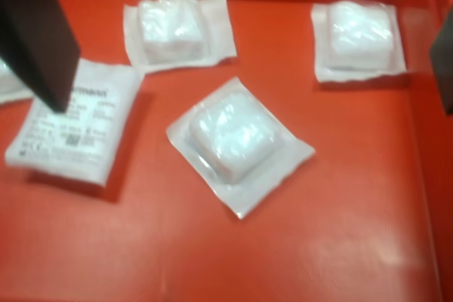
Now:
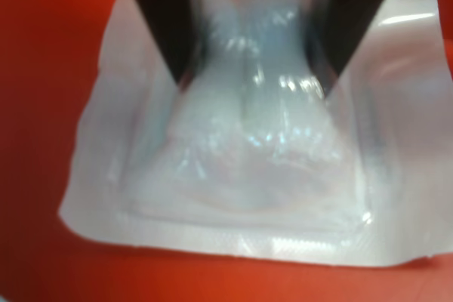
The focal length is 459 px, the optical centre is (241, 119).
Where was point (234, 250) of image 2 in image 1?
[187, 62]
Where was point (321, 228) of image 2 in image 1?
[206, 53]
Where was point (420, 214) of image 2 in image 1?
[228, 46]
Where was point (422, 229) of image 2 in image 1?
[228, 49]
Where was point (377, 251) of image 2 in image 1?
[219, 55]
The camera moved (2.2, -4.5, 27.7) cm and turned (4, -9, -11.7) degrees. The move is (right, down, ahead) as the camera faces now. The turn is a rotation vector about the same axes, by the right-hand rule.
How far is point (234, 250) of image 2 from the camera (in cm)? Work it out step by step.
In image 1: (187, 62)
Lens distortion: small
With the camera's turn undone = (187, 62) rotated by (-4, 9, 11.7) degrees = (268, 92)
Disparity in y = 92 - 250 = -158 px
Pixels from centre = 92 - 119 = -27 px
Depth = (focal length * move down - pixels from centre * move ahead) / disparity = (459 * (-4.5) - (-27) * 27.7) / (-158) = (-2065.5 - (-747.9)) / (-158) = -1317.6 / (-158) = 8.3 cm
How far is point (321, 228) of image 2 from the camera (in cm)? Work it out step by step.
In image 1: (206, 53)
Lens distortion: small
With the camera's turn undone = (206, 53) rotated by (-4, 9, 11.7) degrees = (289, 87)
Disparity in y = 87 - 228 = -141 px
Pixels from centre = 87 - 119 = -32 px
Depth = (focal length * move down - pixels from centre * move ahead) / disparity = (459 * (-4.5) - (-32) * 27.7) / (-141) = (-2065.5 - (-886.4)) / (-141) = -1179.1 / (-141) = 8.4 cm
